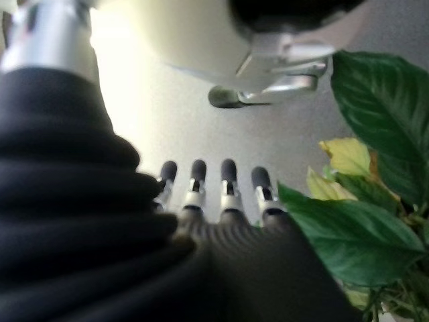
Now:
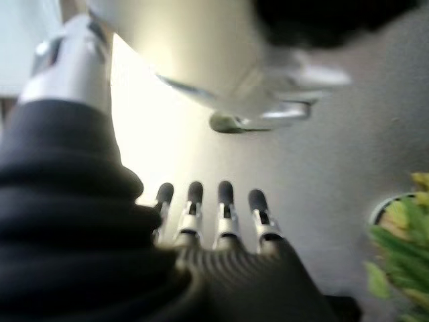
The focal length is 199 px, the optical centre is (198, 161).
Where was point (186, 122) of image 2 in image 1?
[136, 136]
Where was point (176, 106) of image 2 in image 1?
[126, 123]
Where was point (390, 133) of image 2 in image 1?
[322, 126]
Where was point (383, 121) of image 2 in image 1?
[312, 116]
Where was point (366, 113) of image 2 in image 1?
[295, 110]
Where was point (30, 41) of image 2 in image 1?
out of view
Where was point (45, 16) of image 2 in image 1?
out of view
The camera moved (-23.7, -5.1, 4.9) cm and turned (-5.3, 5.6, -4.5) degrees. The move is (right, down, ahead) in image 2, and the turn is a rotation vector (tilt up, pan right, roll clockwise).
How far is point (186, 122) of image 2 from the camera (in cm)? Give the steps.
Match in image 1: (136, 136)
Lens distortion: small
Without the rotation = (136, 136) rotated by (5.3, -5.6, 4.5) degrees = (116, 110)
Disparity in x = 116 − 186 = -70 px
Pixels from centre = 116 − 198 = -82 px
Depth = (focal length × move right − pixels from centre × move ahead) / disparity = (199 × (-23.7) − (-82) × 4.9) / (-70) = (-4716.3 − (-401.8)) / (-70) = -4314.5 / (-70) = 61.6 cm
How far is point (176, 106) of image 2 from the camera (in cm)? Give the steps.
Match in image 1: (126, 123)
Lens distortion: small
Without the rotation = (126, 123) rotated by (5.3, -5.6, 4.5) degrees = (105, 95)
Disparity in x = 105 − 176 = -71 px
Pixels from centre = 105 − 198 = -93 px
Depth = (focal length × move right − pixels from centre × move ahead) / disparity = (199 × (-23.7) − (-93) × 4.9) / (-71) = (-4716.3 − (-455.7)) / (-71) = -4260.6 / (-71) = 60.0 cm
